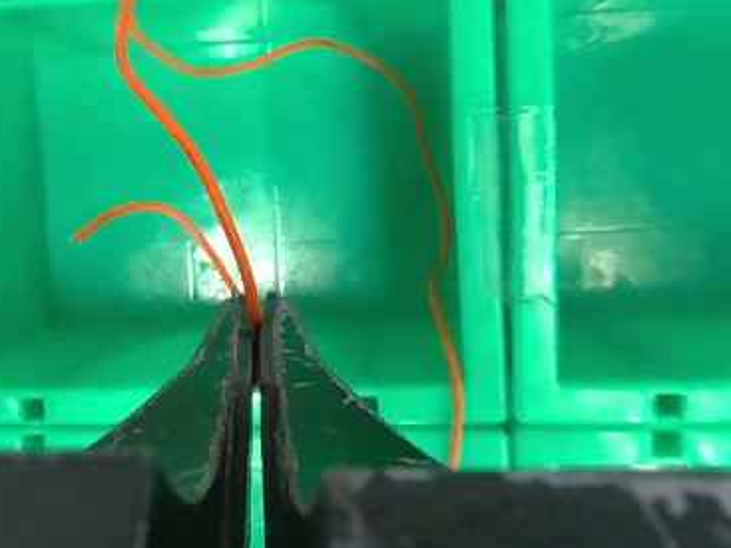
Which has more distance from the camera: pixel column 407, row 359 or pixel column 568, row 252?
pixel column 568, row 252
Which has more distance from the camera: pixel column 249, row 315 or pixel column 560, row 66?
pixel column 560, row 66
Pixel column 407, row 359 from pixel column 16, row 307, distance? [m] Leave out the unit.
0.135
